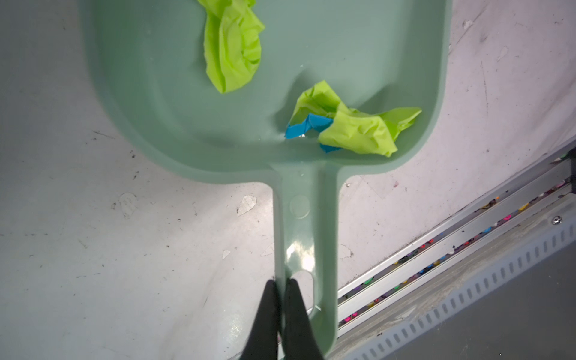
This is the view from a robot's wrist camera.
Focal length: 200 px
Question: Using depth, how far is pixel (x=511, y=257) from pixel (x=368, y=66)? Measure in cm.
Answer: 28.3cm.

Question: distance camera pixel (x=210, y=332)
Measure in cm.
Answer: 19.5cm.

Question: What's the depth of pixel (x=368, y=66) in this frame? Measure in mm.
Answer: 113mm.

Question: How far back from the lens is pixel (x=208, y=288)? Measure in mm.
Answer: 179mm.

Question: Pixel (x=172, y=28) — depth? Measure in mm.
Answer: 93mm.

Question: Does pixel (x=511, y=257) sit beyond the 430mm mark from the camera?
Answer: Nope.

